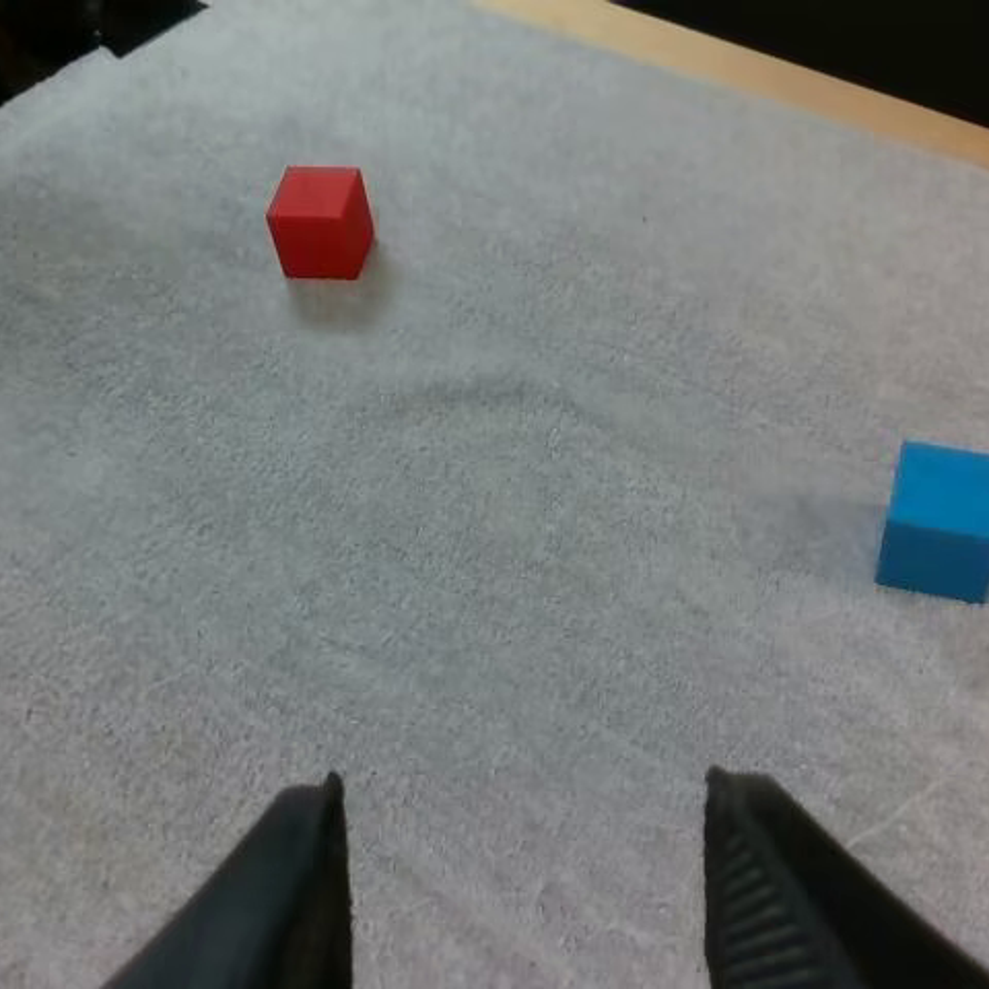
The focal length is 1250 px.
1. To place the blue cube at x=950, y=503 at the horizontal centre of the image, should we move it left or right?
Left
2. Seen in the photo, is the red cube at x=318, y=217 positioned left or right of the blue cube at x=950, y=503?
Left
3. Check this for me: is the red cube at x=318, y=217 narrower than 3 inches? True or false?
True
